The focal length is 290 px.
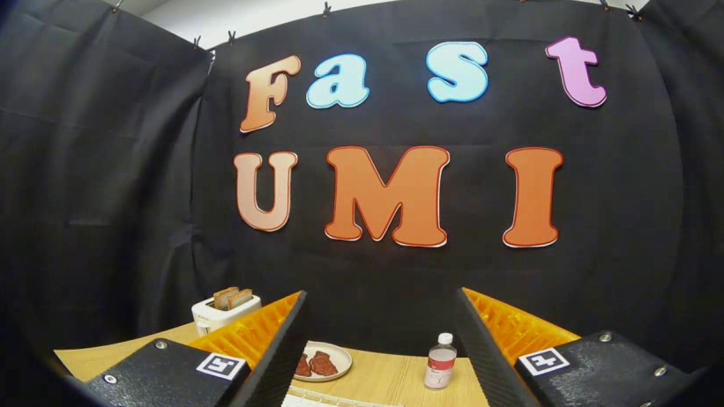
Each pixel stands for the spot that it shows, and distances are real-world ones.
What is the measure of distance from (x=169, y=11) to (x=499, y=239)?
2.711m

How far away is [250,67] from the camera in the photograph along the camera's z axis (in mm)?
975

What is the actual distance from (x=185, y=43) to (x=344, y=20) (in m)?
0.788

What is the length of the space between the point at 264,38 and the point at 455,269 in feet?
3.954

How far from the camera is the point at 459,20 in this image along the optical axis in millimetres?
696

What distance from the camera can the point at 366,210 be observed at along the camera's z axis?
2.534 ft

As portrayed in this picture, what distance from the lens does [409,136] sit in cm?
74.0

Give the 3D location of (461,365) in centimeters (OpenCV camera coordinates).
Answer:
(23.9, 47.9, 59.2)

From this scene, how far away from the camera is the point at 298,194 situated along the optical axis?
854 mm

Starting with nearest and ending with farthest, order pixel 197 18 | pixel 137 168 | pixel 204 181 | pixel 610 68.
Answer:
1. pixel 610 68
2. pixel 137 168
3. pixel 204 181
4. pixel 197 18

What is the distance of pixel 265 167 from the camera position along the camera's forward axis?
2.969ft

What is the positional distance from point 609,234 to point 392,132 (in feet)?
2.238

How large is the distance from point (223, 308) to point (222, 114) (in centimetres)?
82.1

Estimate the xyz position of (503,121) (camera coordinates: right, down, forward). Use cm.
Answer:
(36.6, -23.8, 65.3)

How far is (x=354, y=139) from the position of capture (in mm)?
795

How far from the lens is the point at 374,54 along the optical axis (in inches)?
31.07

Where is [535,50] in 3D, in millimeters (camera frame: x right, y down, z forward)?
(503, -500, 613)

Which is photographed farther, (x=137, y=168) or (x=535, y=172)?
(x=137, y=168)

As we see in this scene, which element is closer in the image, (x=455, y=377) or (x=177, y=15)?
(x=455, y=377)

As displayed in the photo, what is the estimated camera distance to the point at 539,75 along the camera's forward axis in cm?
61.3

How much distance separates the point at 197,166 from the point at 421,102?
90.9 centimetres

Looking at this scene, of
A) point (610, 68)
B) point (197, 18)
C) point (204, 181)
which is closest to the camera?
point (610, 68)

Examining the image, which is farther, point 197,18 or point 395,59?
point 197,18
